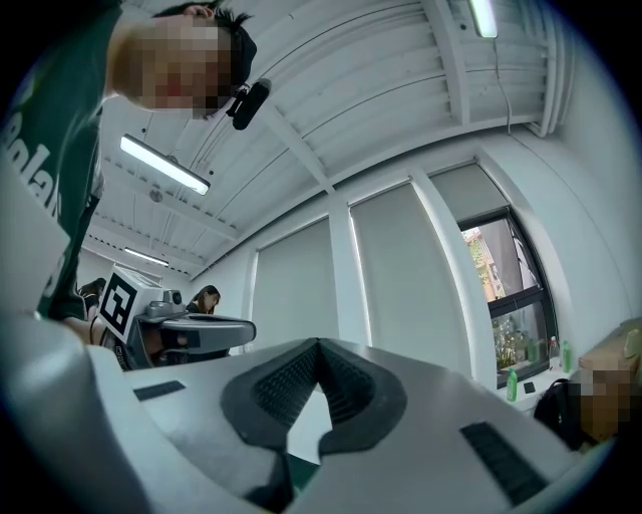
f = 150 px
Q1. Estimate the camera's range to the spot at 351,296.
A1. The spot at 351,296 sits about 1.220 meters away.

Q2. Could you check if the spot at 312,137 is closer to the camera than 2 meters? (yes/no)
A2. yes

